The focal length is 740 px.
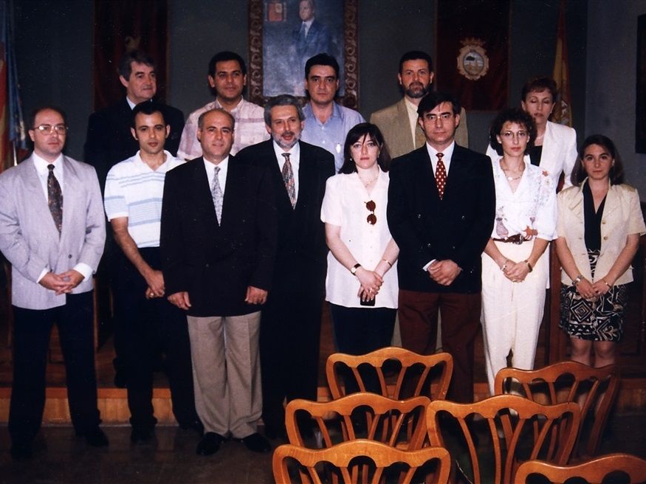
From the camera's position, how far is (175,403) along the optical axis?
3.89 metres

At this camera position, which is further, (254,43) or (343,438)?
(254,43)

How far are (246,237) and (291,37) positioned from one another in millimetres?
4667

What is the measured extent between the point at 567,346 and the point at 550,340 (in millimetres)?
684

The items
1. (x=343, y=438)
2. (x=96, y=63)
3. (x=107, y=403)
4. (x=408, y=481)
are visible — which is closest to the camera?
(x=408, y=481)

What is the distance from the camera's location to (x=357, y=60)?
25.5ft

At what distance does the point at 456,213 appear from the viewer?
350 cm

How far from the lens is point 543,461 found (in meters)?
1.71

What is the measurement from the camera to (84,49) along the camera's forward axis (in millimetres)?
7725

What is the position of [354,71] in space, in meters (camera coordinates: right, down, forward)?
(0.33, -1.79, 7.76)

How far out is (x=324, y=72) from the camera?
13.4 feet

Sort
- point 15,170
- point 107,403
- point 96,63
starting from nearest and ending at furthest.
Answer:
point 15,170 < point 107,403 < point 96,63

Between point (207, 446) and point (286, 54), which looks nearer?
point (207, 446)

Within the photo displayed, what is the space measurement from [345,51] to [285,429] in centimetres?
491

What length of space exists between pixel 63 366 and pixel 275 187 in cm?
185

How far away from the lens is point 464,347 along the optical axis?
11.8 feet

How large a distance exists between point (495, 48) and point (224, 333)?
5.41m

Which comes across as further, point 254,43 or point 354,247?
point 254,43

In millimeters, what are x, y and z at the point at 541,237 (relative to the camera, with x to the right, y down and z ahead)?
(1066, -20, 3609)

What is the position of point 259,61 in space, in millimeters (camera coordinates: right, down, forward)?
(-664, -1889, 7709)

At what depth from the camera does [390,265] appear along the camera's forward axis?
363 centimetres

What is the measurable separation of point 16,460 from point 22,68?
5098 millimetres

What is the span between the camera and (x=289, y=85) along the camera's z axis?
306 inches
